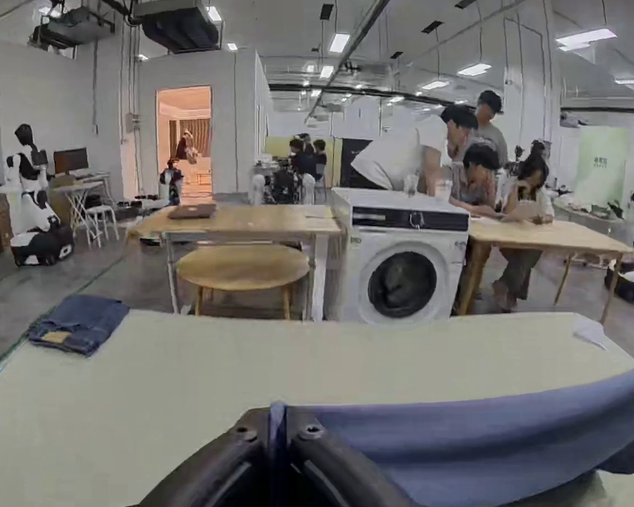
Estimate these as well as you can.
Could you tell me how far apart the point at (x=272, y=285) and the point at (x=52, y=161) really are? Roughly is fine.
Around 471cm
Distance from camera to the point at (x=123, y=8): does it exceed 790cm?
No
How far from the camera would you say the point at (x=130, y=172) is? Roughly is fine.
Around 507cm
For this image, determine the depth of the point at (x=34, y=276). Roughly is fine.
Around 225cm
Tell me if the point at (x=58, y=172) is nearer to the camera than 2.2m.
No
